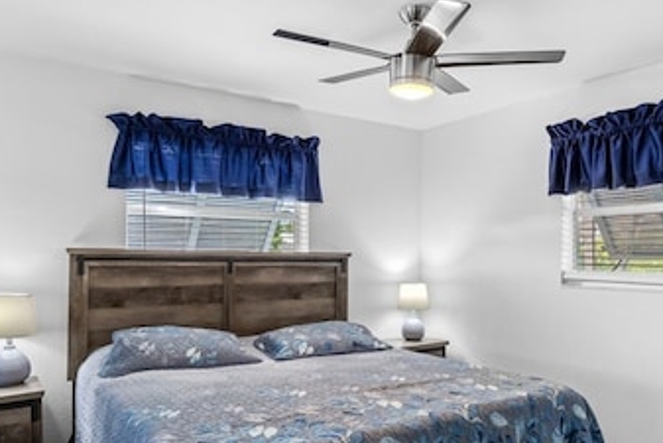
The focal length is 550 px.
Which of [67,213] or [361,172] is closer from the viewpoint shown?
[67,213]

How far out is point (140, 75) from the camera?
3.82 meters

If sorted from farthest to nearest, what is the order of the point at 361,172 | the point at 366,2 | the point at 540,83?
the point at 361,172
the point at 540,83
the point at 366,2

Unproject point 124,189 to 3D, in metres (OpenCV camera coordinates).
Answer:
(-1.37, -0.20, 3.77)

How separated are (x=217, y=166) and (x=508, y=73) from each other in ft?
6.82

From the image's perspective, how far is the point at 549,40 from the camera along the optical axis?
3.08 metres

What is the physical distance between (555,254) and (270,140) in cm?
227

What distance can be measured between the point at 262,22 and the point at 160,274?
1750mm

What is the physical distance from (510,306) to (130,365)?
2.76 m

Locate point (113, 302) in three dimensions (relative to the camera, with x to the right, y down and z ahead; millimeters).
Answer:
(-1376, 520, 3525)

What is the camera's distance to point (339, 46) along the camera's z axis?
7.97 ft

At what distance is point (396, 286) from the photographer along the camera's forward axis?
4989mm

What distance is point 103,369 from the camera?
2.99 m

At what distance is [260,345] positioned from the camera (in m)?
3.72

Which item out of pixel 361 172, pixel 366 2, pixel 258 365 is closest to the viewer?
pixel 366 2

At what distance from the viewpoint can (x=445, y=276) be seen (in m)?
4.86

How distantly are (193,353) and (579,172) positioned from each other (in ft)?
9.07

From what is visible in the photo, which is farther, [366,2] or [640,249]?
[640,249]

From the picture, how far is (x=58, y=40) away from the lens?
3228 millimetres

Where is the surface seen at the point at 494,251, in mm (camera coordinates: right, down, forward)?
(1313, 246, 4392)

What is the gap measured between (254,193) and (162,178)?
0.67 metres

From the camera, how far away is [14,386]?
303cm

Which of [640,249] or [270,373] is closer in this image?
[270,373]
